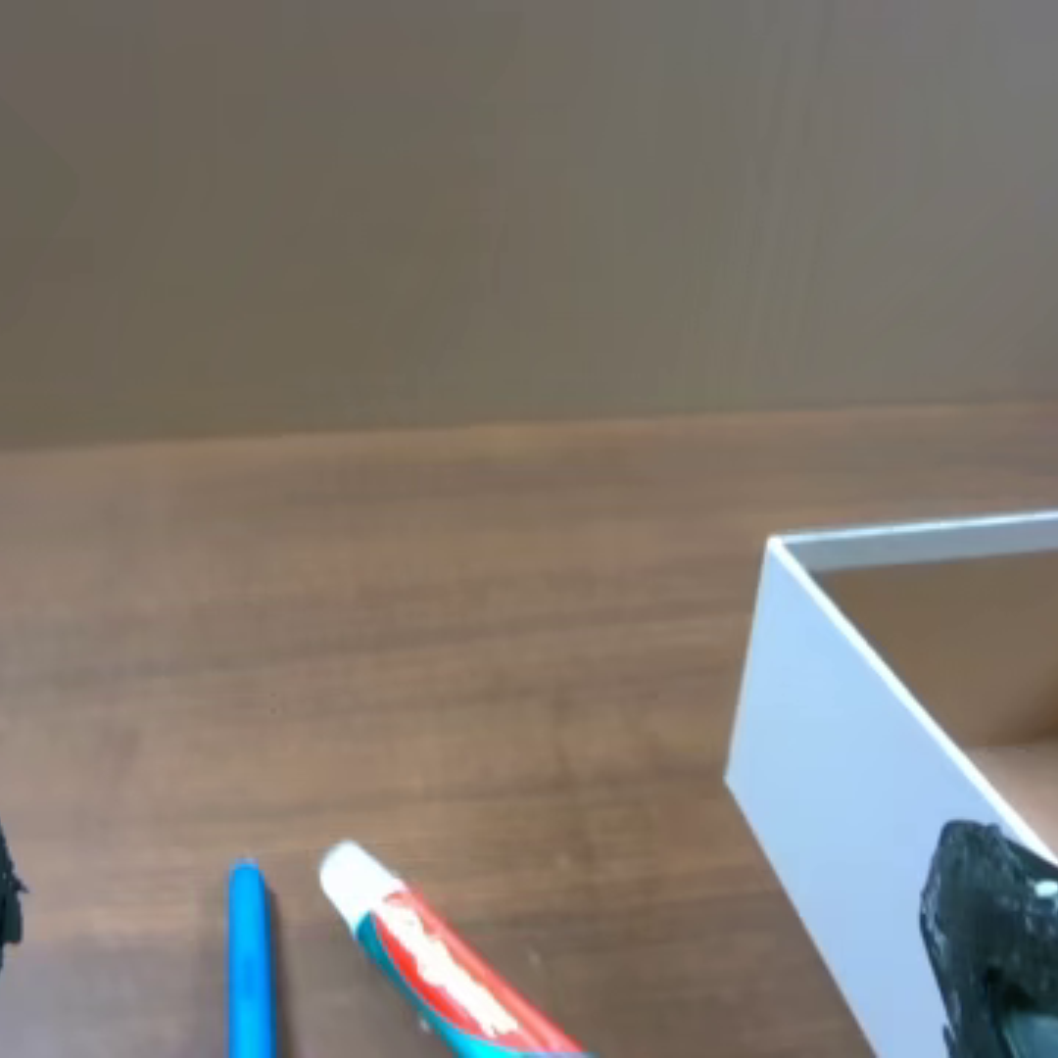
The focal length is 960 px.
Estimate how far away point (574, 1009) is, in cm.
27.0
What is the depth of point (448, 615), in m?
0.442
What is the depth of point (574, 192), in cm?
56.4
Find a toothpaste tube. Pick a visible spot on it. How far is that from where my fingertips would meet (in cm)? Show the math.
Where the fingertips would meet: at (460, 869), depth ~ 9.5 cm
Toothpaste tube: at (474, 1009), depth ~ 25.0 cm
Forward = object depth - fingertip depth = 25.0 - 9.5 = 15.5 cm
Right of the fingertips ~ 0.2 cm
Down from the fingertips ~ 9.2 cm
Distance = sqrt(forward**2 + right**2 + down**2) = sqrt(15.5**2 + 0.2**2 + 9.2**2) = 18.0 cm
